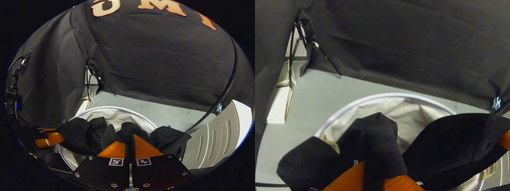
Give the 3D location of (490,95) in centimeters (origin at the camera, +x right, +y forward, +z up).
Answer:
(76.8, 78.2, 0.9)

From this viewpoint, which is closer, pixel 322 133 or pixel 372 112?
pixel 322 133

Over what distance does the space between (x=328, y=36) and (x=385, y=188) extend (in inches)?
35.71

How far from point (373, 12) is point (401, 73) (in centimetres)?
49.9

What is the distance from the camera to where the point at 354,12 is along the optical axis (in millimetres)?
640

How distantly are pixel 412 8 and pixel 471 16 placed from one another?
32.7 centimetres

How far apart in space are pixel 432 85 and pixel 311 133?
34.07 inches

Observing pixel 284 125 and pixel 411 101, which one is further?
pixel 284 125

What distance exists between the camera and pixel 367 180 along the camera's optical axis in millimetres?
96

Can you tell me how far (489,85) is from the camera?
0.74 meters

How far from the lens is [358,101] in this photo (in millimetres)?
306

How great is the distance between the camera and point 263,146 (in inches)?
19.77

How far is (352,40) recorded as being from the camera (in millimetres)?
801

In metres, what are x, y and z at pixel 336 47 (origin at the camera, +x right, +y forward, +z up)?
(-0.293, 0.823, 0.354)

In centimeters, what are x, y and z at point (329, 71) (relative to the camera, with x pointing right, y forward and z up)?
(-35.9, 90.0, 18.7)

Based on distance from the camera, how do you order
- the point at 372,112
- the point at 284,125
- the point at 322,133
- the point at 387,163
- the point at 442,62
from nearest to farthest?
the point at 387,163, the point at 322,133, the point at 372,112, the point at 284,125, the point at 442,62

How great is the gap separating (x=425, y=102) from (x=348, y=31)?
2.238 ft

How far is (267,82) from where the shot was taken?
0.57 metres

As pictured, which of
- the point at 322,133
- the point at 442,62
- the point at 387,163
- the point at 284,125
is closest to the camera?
the point at 387,163

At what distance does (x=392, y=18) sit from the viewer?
679 millimetres

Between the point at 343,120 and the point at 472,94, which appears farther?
the point at 472,94

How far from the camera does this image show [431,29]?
0.69 m

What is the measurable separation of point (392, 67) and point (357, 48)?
0.27 metres
